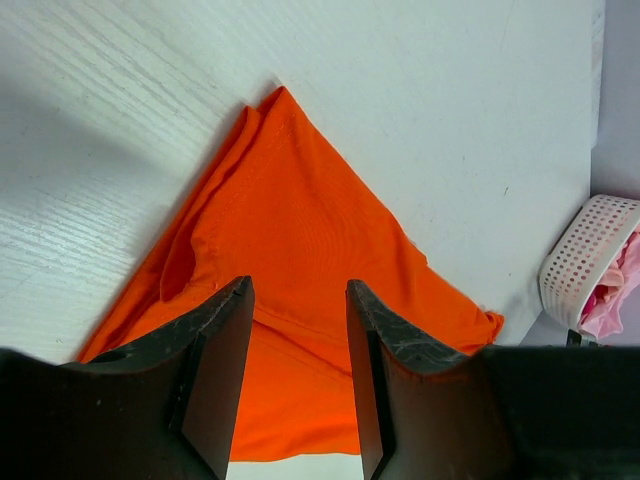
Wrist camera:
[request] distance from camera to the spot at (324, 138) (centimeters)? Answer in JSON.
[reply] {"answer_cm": 22.9}
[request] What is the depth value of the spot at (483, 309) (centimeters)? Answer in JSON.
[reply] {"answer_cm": 58.4}
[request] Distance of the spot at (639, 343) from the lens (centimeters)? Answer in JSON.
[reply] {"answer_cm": 82.5}
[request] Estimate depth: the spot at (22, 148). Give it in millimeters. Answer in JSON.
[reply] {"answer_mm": 139}
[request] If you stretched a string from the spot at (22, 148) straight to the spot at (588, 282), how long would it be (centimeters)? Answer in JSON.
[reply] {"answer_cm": 74.4}
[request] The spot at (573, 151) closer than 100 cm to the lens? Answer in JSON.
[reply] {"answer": true}
